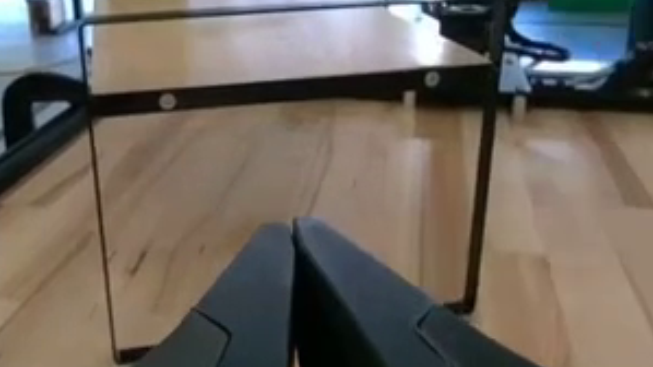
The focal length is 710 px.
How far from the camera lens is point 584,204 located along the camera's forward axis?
55.5cm

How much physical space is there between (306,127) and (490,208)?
0.211m

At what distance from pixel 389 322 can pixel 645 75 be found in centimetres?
74.2

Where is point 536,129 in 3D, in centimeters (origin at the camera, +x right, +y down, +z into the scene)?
(19.3, -5.2, 69.7)

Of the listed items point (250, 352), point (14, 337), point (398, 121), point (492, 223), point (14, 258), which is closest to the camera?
point (250, 352)

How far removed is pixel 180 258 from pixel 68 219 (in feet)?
0.339

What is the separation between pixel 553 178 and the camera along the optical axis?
1.965ft

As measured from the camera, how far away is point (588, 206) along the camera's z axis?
551mm

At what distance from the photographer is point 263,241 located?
0.323ft

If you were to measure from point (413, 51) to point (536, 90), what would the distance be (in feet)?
1.316

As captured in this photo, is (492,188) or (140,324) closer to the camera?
(140,324)

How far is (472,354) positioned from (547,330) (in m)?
0.366

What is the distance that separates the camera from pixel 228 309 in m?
0.075

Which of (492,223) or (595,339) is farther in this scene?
(492,223)

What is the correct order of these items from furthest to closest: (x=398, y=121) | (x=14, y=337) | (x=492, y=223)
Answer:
(x=398, y=121) → (x=492, y=223) → (x=14, y=337)

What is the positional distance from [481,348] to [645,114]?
0.736m

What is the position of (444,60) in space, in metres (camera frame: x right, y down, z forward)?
(0.058, -0.063, 0.366)

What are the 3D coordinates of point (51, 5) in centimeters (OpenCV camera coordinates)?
(-166.2, -107.4, 403.3)

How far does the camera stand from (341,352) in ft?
0.264

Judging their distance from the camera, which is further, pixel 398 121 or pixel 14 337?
pixel 398 121

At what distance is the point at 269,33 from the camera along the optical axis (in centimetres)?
41.5

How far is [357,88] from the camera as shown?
13.65 inches

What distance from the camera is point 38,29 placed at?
4.102 meters
